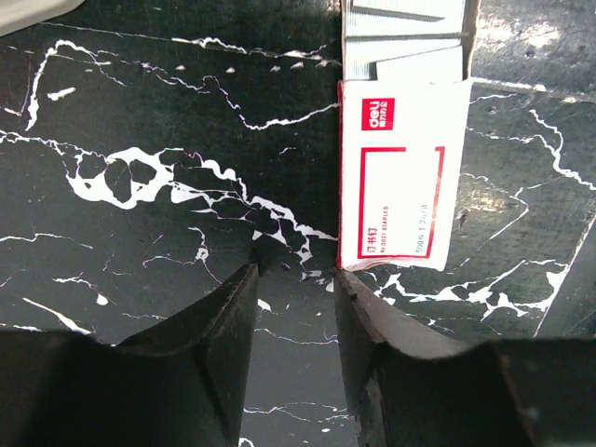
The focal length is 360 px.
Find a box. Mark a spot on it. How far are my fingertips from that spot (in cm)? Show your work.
Where the fingertips would meet: pixel (294, 274), depth ≈ 14.9 cm
Box: pixel (404, 88), depth ≈ 11.2 cm
Forward = object depth - fingertip depth = 11.2 - 14.9 = -3.7 cm
Right of the fingertips ≈ 3.5 cm
Down from the fingertips ≈ -6.2 cm
Distance = √(forward² + right² + down²) = √((-3.7)² + 3.5² + (-6.2)²) = 8.0 cm
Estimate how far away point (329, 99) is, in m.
0.123
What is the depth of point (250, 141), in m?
0.131
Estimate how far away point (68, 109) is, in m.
0.131
